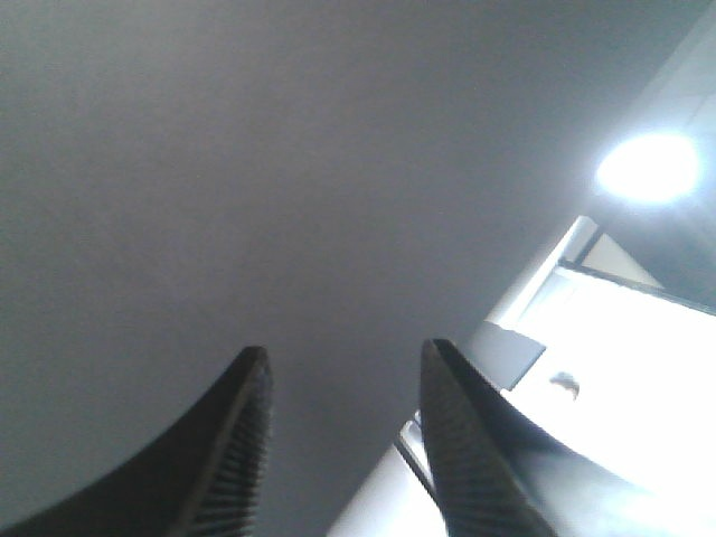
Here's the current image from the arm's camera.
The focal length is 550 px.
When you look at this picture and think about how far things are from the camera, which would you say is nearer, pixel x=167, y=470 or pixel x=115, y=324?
Pixel x=167, y=470.
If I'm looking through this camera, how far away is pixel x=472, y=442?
About 8.4 cm.
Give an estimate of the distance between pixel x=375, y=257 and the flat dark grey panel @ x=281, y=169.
About 7.8 cm.
